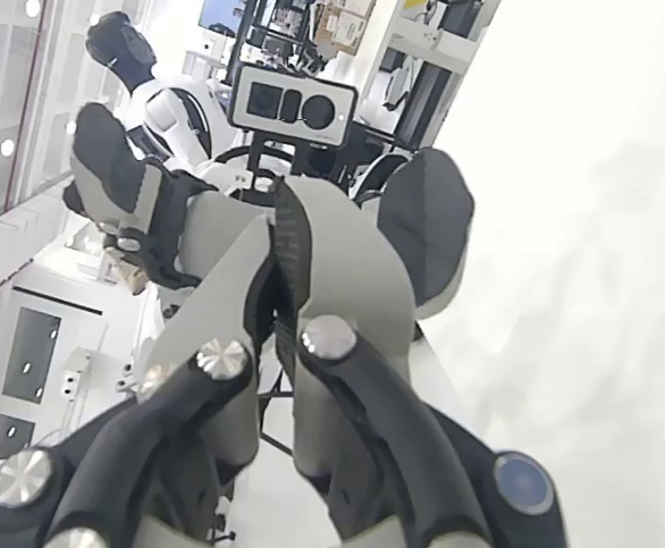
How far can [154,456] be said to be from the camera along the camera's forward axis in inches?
2.95

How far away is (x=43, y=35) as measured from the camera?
4982 millimetres

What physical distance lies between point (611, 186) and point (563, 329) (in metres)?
0.09

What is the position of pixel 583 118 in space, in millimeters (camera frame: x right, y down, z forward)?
(168, -107, 348)

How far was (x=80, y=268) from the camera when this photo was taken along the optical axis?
5.59m

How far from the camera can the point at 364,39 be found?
170.2 cm

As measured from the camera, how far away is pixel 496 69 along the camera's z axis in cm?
48.8

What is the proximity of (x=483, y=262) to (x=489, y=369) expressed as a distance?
0.294ft

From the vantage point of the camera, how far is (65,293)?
5565mm

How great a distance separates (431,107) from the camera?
224.7cm

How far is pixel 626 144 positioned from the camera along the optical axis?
0.30m

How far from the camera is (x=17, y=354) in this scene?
5.54 meters

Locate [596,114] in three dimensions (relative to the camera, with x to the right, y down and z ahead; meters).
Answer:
(0.170, -0.106, 0.337)

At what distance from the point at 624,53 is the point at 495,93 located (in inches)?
6.26

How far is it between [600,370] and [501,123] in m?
0.25

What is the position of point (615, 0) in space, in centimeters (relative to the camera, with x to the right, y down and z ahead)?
(19.2, -18.8, 34.8)
